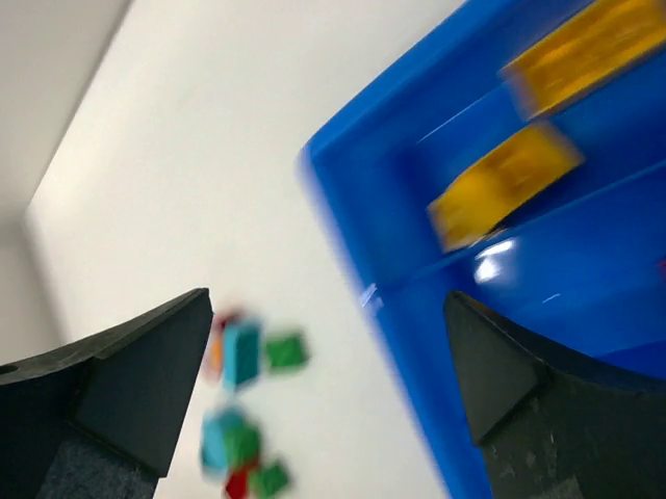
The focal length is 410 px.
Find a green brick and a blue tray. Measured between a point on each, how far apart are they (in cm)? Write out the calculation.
Green brick: pixel (285, 350), depth ≈ 37.3 cm
Blue tray: pixel (569, 270), depth ≈ 22.8 cm
Difference across the image ≈ 19.7 cm
Depth difference = 37.3 − 22.8 = 14.5 cm
Straight-line distance = √(difference across the image² + depth difference²) = √(19.7² + 14.5²) = 24.5 cm
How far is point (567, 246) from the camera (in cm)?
22.7
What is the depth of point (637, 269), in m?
0.21
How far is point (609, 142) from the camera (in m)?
0.21
